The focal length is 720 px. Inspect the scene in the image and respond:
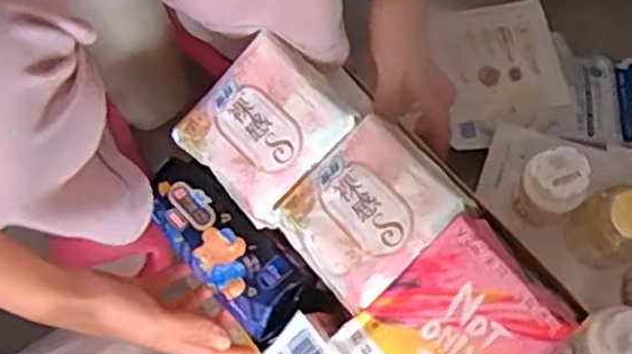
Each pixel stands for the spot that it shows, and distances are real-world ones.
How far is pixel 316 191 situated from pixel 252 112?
74 mm

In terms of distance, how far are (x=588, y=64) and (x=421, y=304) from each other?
0.433 meters

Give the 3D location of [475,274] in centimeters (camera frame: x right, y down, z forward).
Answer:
(9.9, 6.0, 44.3)

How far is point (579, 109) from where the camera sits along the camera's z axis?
72.9cm

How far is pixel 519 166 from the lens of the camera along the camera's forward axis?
650 mm

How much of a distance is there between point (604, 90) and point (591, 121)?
4.8cm

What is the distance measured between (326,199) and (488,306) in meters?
0.128

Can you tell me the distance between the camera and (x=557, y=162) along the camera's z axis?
53.3cm

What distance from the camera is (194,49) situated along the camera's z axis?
74.1 centimetres

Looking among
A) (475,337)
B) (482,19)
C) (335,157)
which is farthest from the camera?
(482,19)

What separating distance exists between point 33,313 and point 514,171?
40.9cm

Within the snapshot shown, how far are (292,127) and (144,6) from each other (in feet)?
0.932

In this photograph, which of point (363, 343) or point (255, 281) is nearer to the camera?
point (363, 343)

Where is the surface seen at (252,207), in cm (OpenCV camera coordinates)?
(-4.4, 2.1, 50.3)

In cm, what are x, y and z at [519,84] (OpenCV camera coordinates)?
(21.1, -9.6, 73.5)

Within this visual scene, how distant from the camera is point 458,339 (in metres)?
0.439

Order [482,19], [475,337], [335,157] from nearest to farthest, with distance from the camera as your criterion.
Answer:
[475,337], [335,157], [482,19]

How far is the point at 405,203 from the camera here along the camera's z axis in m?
0.466

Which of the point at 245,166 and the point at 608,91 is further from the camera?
the point at 608,91

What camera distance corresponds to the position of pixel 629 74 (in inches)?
30.04

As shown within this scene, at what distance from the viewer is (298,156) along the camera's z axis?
494mm

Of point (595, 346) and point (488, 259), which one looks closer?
point (488, 259)

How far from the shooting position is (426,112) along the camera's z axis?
0.555m
